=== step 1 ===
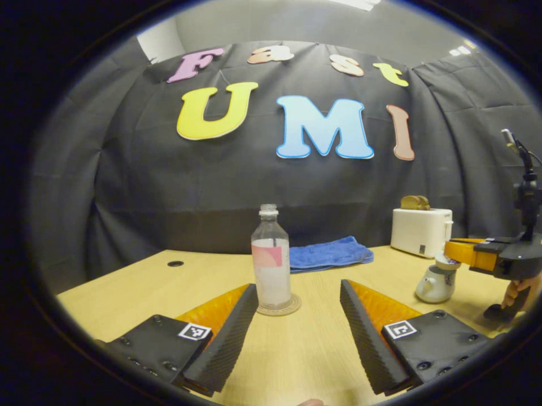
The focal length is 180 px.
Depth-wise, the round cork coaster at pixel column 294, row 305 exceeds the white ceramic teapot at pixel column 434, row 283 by eleven centimetres.
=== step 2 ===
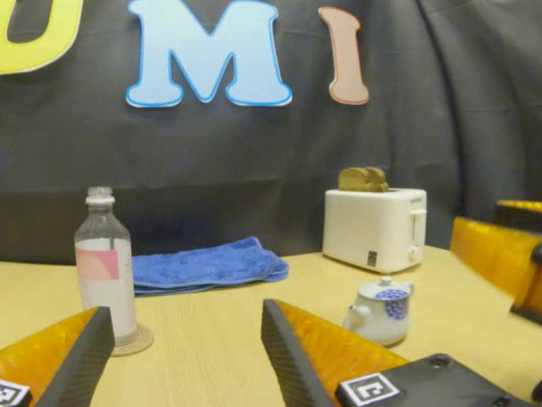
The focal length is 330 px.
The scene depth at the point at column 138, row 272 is fifty-four centimetres.
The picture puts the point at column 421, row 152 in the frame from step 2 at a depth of ninety centimetres.
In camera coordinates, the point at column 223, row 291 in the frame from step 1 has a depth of thirty-six centimetres.
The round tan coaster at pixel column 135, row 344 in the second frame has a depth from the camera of thirty-four centimetres.
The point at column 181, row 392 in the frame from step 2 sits twenty-six centimetres from the camera.
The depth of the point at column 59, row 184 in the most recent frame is fifty-six centimetres.
